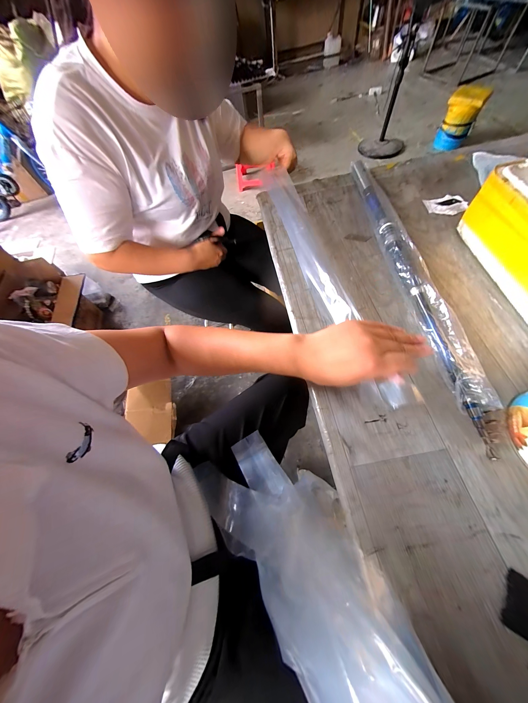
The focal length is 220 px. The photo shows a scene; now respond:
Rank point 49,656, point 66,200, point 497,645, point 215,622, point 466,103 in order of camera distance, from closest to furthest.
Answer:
point 49,656
point 497,645
point 215,622
point 66,200
point 466,103

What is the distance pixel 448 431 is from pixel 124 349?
1.349 ft

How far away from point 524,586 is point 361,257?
1.469 ft

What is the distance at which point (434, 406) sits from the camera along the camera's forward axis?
0.289 m

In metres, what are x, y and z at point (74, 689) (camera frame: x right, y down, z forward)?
(-0.129, 0.230, 0.153)

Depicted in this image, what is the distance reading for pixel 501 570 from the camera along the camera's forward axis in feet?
0.707

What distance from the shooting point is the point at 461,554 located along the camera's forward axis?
0.224m

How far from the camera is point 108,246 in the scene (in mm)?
505

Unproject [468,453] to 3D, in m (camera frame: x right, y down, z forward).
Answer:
(0.238, 0.119, 0.262)

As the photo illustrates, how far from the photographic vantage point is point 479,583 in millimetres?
214

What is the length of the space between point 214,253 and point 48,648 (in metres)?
0.650

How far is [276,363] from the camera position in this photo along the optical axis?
0.276m

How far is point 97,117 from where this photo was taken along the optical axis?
40.1 cm

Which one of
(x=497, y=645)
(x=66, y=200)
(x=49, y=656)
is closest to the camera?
(x=49, y=656)

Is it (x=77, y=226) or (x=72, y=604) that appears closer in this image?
(x=72, y=604)

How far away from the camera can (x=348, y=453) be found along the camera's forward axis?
0.900 ft

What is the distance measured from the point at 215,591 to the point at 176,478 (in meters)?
0.171

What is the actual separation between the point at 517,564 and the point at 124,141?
819mm

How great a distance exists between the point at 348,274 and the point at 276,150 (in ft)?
1.354

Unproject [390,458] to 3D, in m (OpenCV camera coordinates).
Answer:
(0.151, 0.128, 0.267)

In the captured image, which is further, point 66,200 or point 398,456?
point 66,200

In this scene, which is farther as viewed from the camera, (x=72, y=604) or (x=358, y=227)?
(x=358, y=227)

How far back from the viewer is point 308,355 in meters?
0.261
